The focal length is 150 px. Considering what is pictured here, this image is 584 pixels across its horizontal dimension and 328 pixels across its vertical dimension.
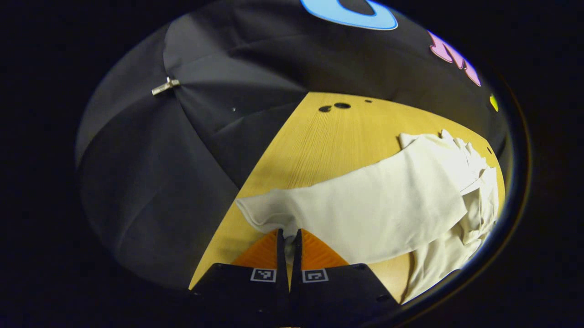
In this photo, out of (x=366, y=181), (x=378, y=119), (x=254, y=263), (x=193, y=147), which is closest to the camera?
(x=254, y=263)

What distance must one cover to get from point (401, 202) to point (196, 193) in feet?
1.91

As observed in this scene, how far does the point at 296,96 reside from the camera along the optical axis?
49.8 centimetres

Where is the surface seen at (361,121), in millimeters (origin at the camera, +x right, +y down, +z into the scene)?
(188, -141, 341)

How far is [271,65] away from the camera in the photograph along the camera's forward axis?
0.38m

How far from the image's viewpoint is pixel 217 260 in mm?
145

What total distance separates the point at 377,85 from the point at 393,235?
21.20 inches

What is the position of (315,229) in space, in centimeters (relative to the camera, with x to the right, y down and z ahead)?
(3.0, 8.7, 16.3)

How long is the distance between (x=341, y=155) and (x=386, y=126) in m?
0.19

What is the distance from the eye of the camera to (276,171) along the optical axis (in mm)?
254

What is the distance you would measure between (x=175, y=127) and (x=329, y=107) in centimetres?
50.5

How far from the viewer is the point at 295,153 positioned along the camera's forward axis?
28.1cm

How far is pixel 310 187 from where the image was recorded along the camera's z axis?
209mm

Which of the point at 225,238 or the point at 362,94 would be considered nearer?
the point at 225,238

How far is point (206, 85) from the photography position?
35.3cm

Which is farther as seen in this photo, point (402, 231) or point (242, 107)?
point (242, 107)

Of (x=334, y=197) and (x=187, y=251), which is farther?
(x=187, y=251)

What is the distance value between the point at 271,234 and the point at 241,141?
1.559 feet

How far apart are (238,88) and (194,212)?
53.1 centimetres

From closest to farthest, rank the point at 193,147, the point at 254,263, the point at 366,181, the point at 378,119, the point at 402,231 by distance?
the point at 254,263, the point at 402,231, the point at 366,181, the point at 378,119, the point at 193,147

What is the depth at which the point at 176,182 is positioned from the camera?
37.7cm

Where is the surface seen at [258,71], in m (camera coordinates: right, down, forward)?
(-0.114, -0.382, 0.395)

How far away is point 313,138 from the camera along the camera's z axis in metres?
0.31
